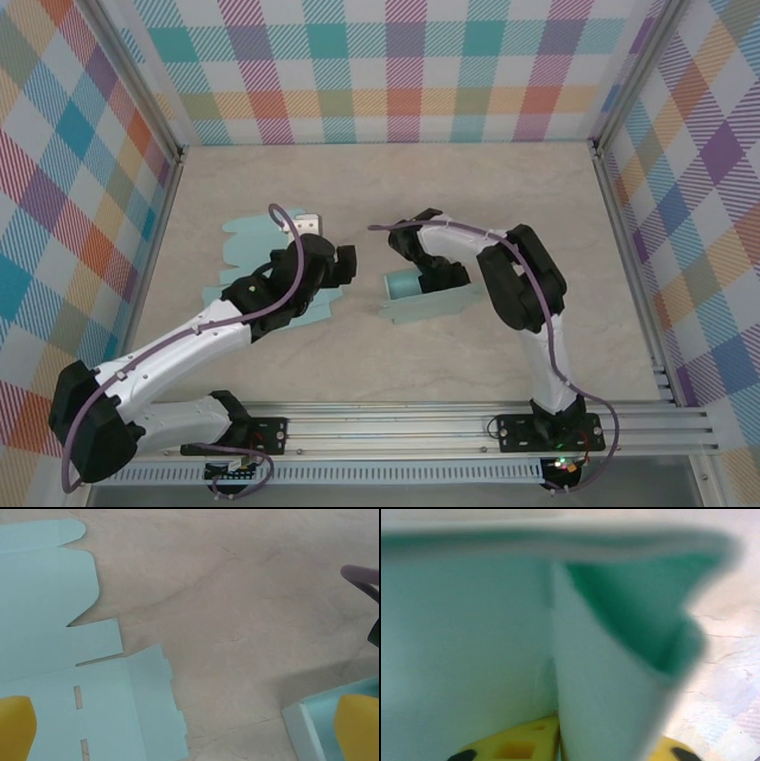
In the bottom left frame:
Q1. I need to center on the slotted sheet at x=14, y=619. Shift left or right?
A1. To center on the slotted sheet at x=14, y=619, the arm must translate left.

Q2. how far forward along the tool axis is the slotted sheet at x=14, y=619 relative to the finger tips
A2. In the gripper's forward direction, the gap from the tips to the slotted sheet at x=14, y=619 measures 7.4 in.

